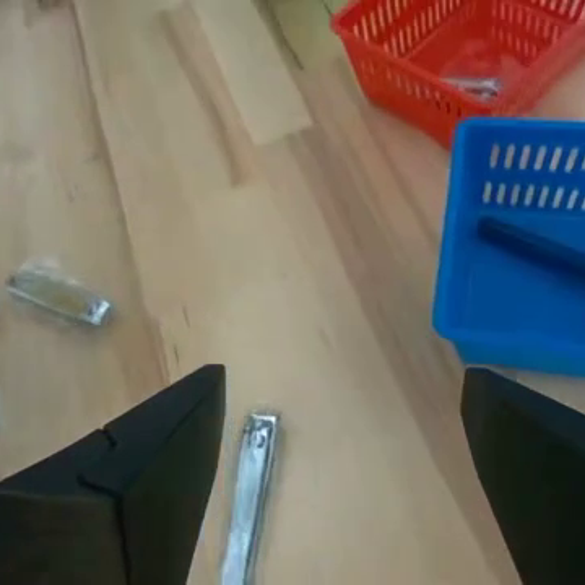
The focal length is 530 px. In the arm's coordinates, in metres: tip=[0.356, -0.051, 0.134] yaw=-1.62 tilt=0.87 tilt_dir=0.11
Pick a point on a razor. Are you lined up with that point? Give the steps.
Razor: at (567, 257)
Going straight down, the gripper lands at: (387, 487)
Error right in the picture ≈ 0.095 m
Error up in the picture ≈ 0.103 m
Picture right, in the arm's axes = (cos(yaw), sin(yaw)) = (cos(-1.62), sin(-1.62)) = (-0.049, -0.999)
Picture up, in the arm's axes = (-sin(yaw), cos(yaw)) = (0.999, -0.049)
Move = error right × picture right + error up × picture up = 0.095 × (-0.049, -0.999) + 0.103 × (0.999, -0.049) = (0.098, -0.100) m
New position = tip + move = (0.356, -0.051) + (0.098, -0.100) = (0.454, -0.151) m
Distance to move = √(0.098² + (-0.100)²) = 0.140 m
Lined up (within 0.02 m)? 0.140 ≥ 0.02, so no
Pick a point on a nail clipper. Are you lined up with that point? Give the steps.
Nail clipper: at (249, 488)
Going straight down, the gripper lands at: (387, 487)
Error right in the picture ≈ -0.062 m
Error up in the picture ≈ 0.000 m
Picture right, in the arm's axes = (cos(yaw), sin(yaw)) = (cos(-1.62), sin(-1.62)) = (-0.049, -0.999)
Picture up, in the arm's axes = (-sin(yaw), cos(yaw)) = (0.999, -0.049)
Move = error right × picture right + error up × picture up = -0.062 × (-0.049, -0.999) + 0.000 × (0.999, -0.049) = (0.003, 0.062) m
New position = tip + move = (0.356, -0.051) + (0.003, 0.062) = (0.359, 0.011) m
Distance to move = √(0.003² + 0.062²) = 0.062 m
Lined up (within 0.02 m)? 0.062 ≥ 0.02, so no
